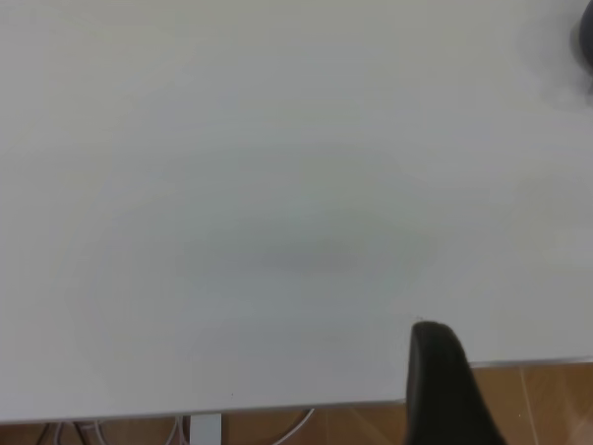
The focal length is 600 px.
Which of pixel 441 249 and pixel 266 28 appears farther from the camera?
pixel 266 28

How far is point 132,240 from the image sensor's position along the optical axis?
501mm

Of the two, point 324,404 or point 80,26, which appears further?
point 80,26

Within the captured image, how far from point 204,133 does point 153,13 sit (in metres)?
0.16

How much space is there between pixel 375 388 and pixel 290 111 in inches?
10.26

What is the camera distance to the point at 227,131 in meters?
0.55

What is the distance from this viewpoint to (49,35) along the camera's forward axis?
0.60m

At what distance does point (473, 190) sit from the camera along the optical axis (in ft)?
1.70

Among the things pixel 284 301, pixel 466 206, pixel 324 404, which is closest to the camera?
pixel 324 404

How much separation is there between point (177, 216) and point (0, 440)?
4.325 feet

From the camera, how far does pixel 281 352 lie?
0.46 meters

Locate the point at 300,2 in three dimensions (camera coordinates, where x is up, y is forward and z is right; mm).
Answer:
(225, 620, 4)

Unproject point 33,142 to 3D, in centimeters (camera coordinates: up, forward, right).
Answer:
(7.2, 54.7, -23.4)

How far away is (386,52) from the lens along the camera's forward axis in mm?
589

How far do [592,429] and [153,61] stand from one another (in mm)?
1434

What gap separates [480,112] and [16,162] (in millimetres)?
417

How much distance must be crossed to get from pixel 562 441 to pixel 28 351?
4.632ft

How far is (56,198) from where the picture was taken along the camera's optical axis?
1.708ft

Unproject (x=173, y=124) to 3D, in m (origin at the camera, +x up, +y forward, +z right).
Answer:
(0.090, 0.554, -0.112)

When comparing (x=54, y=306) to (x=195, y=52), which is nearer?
(x=54, y=306)

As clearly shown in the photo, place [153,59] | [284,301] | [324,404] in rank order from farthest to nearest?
[153,59]
[284,301]
[324,404]

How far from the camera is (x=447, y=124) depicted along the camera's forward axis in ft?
1.80

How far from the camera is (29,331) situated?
468mm
